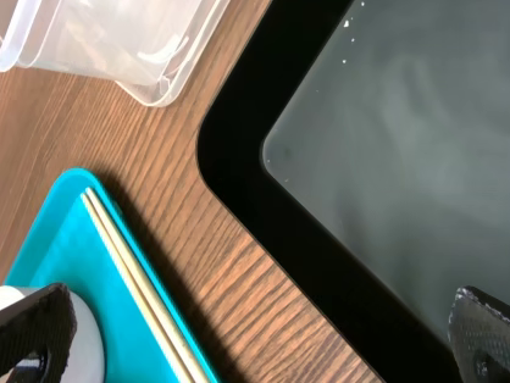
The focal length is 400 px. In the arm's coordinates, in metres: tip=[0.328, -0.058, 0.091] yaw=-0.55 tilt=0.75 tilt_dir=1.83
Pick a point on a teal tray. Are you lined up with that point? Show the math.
Teal tray: at (64, 255)
Where the gripper would land if lowered vertically: (386, 250)
Error right in the picture ≈ -0.272 m
Error up in the picture ≈ -0.031 m
Picture right, in the arm's axes = (cos(yaw), sin(yaw)) = (cos(-0.55), sin(-0.55)) = (0.853, -0.523)
Picture up, in the arm's axes = (-sin(yaw), cos(yaw)) = (0.523, 0.853)
Move = error right × picture right + error up × picture up = -0.272 × (0.853, -0.523) + (-0.031) × (0.523, 0.853) = (-0.248, 0.116) m
Goal = tip + move = (0.328, -0.058) + (-0.248, 0.116) = (0.080, 0.058) m
Distance to move = √((-0.248)² + 0.116²) = 0.274 m
Lined up (within 0.02 m)? 0.274 ≥ 0.02, so no
